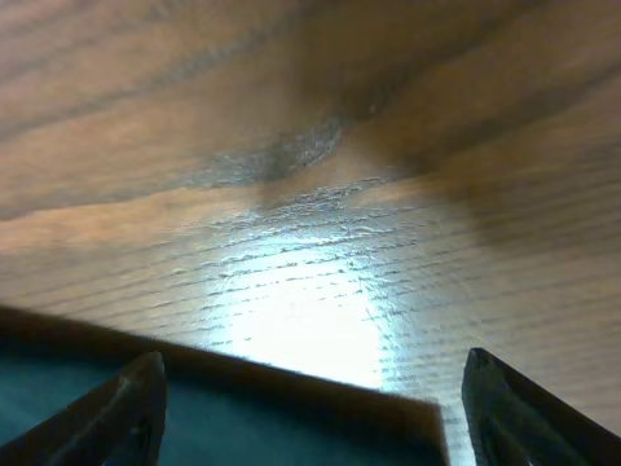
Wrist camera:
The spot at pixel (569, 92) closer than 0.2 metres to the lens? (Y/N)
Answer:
Y
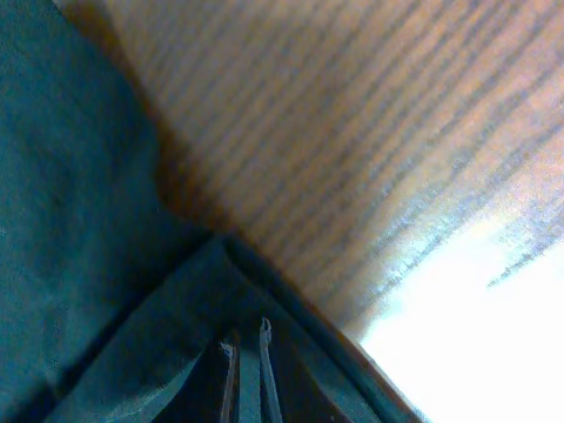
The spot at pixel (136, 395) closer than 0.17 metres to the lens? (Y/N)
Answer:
Y
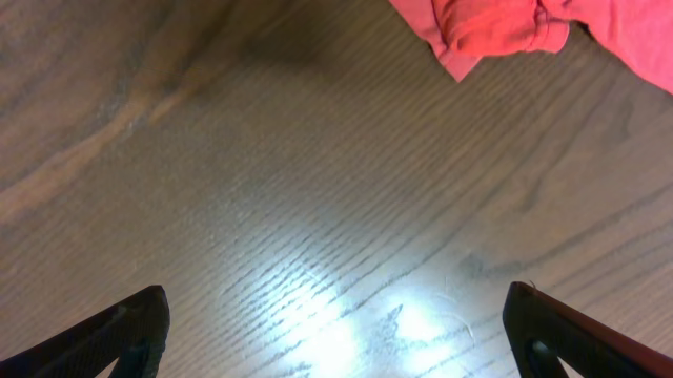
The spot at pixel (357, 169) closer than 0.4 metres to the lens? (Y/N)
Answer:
Y
